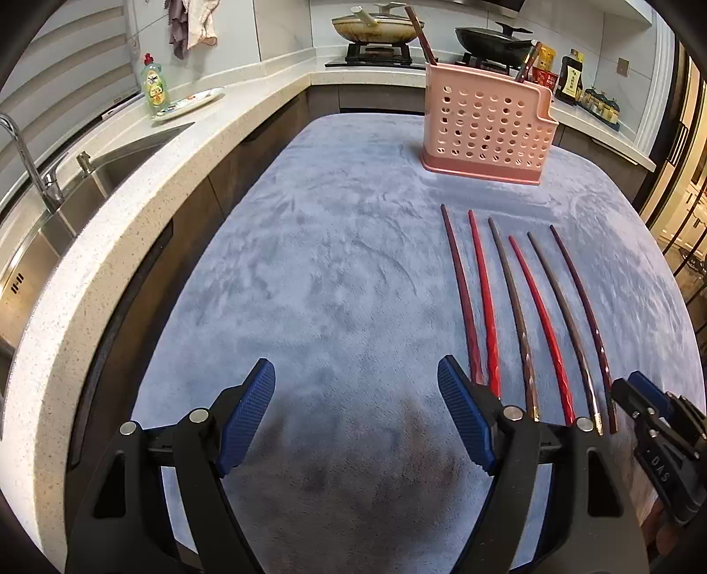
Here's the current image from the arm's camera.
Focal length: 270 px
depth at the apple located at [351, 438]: not in frame
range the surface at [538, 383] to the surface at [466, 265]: 4.8 inches
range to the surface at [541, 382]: 6.3 inches
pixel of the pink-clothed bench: not in this picture
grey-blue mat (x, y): [332, 265]
